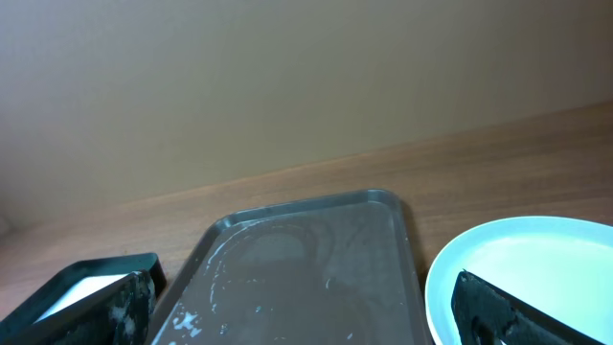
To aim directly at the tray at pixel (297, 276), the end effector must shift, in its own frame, down.
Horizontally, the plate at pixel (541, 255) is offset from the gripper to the right.
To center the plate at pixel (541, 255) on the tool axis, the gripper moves 21.3 cm right and 11.2 cm down.
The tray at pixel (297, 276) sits 28.1 cm from the gripper's fingertips.
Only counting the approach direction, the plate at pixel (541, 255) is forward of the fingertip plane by 15.0 cm.
